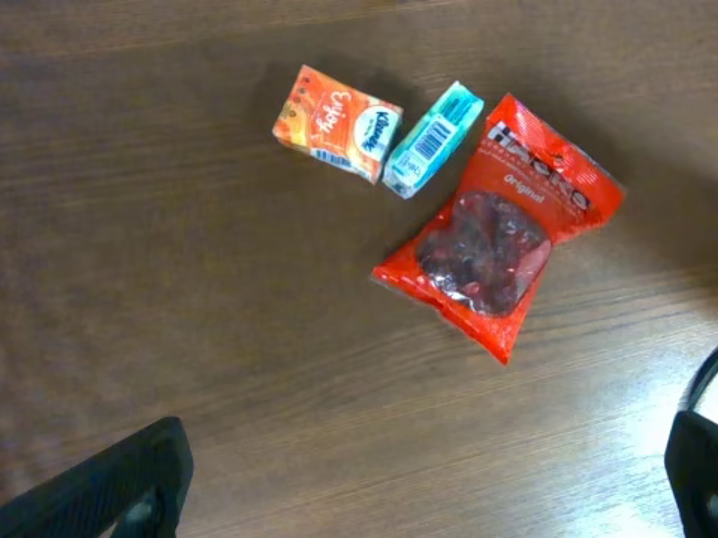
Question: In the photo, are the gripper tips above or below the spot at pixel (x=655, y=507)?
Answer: above

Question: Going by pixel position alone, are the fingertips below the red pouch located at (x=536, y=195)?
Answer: yes

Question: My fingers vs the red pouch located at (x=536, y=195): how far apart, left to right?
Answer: right 0.073 metres

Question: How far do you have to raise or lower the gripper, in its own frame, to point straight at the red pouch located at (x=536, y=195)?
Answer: down 0.030 metres

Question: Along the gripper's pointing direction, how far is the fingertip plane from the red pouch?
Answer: 0.257 metres

